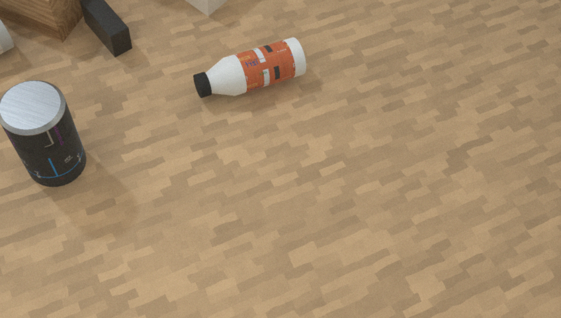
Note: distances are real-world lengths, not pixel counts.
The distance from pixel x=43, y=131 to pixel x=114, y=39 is 0.209 metres.
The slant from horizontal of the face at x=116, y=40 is 90 deg.
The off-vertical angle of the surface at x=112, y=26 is 90 deg.
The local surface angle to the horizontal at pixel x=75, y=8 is 90 deg.
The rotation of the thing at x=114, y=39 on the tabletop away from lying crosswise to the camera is 50 deg.
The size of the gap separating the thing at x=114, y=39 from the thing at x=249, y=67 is 0.102 metres.
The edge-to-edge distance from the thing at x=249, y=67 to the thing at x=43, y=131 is 0.151 metres.
